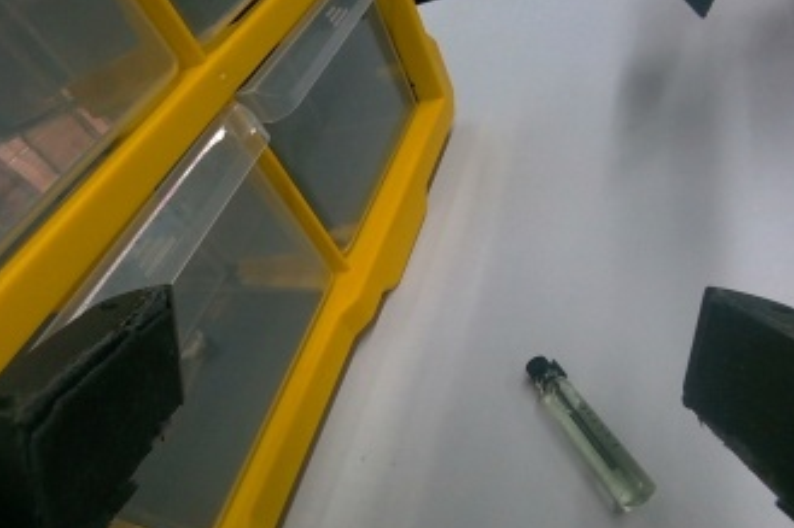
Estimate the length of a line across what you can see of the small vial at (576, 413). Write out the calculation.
Real span ≈ 5.1 cm
Edge pixels: (536, 357), (641, 504)
Span in the image = sqrt((641 - 536)^2 + (504 - 357)^2) = 181 px
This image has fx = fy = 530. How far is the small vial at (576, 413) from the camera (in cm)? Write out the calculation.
Distance from the camera = focal length * real span / span in the image = 530 * 5.1 / 181 = 14.9 cm
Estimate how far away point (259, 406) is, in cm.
17.8
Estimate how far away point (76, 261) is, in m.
0.120
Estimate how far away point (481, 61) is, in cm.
33.7
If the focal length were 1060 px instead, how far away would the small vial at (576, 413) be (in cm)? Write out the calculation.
Distance from the camera = focal length * real span / span in the image = 1060 * 5.1 / 181 = 29.9 cm
